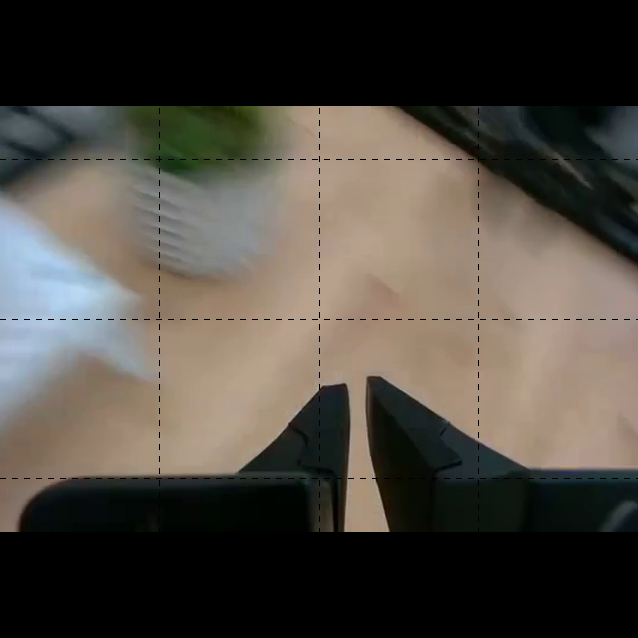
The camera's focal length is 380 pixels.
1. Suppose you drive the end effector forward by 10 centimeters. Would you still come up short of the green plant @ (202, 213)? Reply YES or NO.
YES
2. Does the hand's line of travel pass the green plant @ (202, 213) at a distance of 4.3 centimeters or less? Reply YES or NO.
NO
